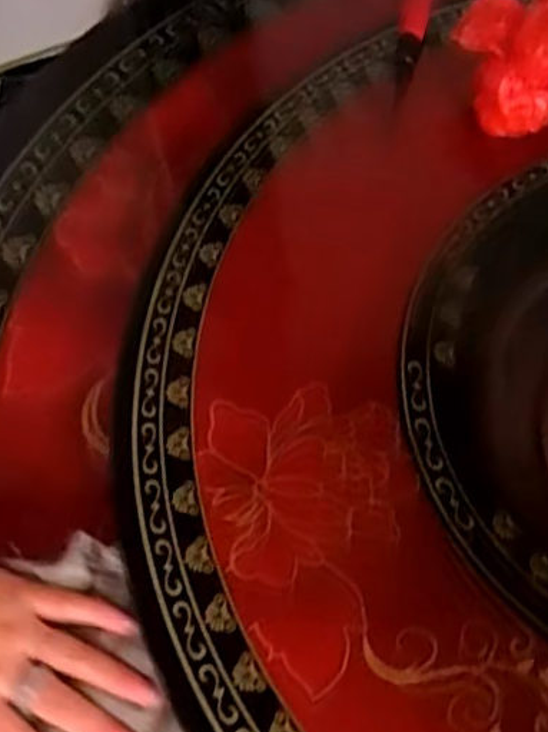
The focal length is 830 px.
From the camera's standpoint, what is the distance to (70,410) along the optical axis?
0.605 meters

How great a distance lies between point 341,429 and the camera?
0.523 metres

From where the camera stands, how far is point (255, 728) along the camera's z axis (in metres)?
0.447

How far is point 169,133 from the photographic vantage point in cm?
68.7

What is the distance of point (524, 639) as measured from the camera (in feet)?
1.510

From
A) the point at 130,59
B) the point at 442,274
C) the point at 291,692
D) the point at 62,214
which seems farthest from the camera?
the point at 130,59

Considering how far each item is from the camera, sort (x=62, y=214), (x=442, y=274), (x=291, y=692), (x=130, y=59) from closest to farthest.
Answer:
(x=291, y=692), (x=442, y=274), (x=62, y=214), (x=130, y=59)

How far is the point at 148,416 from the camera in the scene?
53.5 centimetres

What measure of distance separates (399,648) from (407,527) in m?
0.070

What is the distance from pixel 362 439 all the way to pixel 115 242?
0.254 metres

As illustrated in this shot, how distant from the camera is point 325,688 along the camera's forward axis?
0.455 metres

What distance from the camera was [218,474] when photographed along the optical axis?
516 millimetres

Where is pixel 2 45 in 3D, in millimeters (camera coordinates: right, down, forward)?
(-374, -442, 1173)

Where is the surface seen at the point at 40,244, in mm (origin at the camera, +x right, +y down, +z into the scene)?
(-176, -92, 640)

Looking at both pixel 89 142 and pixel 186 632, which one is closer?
pixel 186 632

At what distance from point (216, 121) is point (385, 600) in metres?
0.411

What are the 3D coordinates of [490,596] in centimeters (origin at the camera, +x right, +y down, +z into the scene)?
(12.4, 13.2, 47.2)

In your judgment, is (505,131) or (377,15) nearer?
(505,131)

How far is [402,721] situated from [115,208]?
423 millimetres

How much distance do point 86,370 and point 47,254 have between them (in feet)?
0.322

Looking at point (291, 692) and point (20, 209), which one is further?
point (20, 209)

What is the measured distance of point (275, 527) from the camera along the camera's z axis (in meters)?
0.501

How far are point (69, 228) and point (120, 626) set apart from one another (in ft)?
1.019
